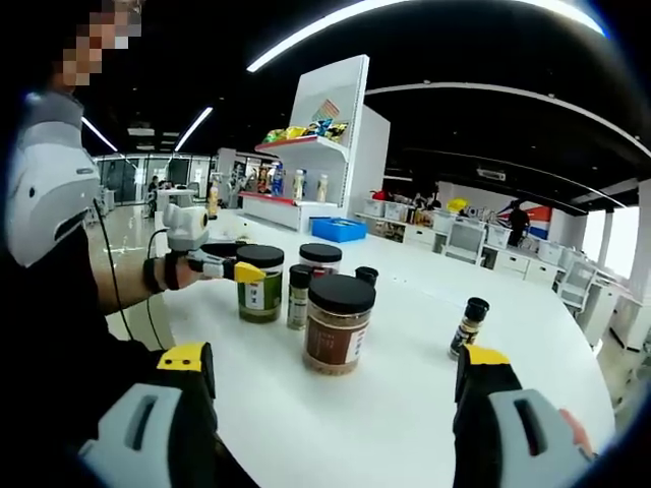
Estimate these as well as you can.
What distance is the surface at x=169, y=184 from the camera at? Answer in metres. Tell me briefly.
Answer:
Along the camera's viewing axis, the surface at x=169, y=184 is 5.09 m out.
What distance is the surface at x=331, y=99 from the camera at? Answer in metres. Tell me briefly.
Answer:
Along the camera's viewing axis, the surface at x=331, y=99 is 1.33 m out.
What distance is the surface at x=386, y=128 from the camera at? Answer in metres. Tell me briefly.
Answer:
Along the camera's viewing axis, the surface at x=386, y=128 is 3.47 m out.
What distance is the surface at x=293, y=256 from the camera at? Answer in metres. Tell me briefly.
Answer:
Along the camera's viewing axis, the surface at x=293, y=256 is 0.74 m out.
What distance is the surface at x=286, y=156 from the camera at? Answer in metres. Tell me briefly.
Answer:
Along the camera's viewing axis, the surface at x=286, y=156 is 1.49 m out.
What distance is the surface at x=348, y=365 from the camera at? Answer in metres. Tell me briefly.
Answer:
Along the camera's viewing axis, the surface at x=348, y=365 is 0.25 m out.
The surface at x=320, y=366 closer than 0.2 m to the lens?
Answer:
Nope
